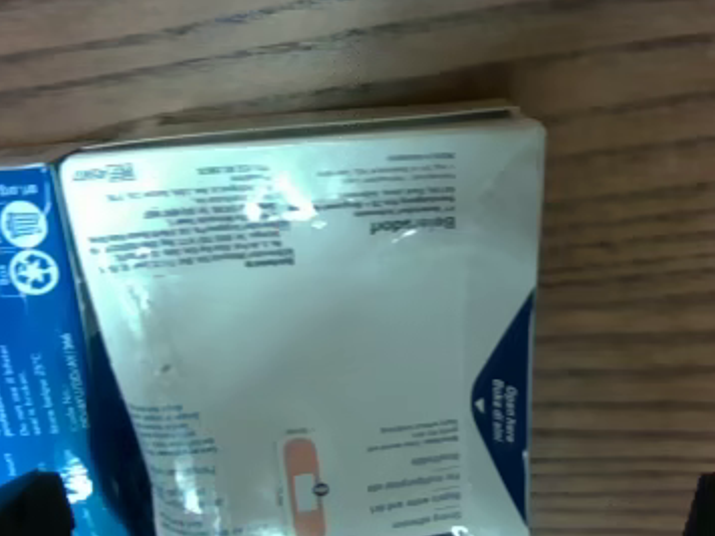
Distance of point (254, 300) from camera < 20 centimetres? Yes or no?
yes
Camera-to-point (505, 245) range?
11.0 centimetres
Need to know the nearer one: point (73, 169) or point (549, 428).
point (73, 169)
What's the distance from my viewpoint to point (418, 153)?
10.6 centimetres
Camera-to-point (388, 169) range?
10.8 centimetres
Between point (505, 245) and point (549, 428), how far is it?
7.3 centimetres
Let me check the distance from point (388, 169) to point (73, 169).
5.2 centimetres
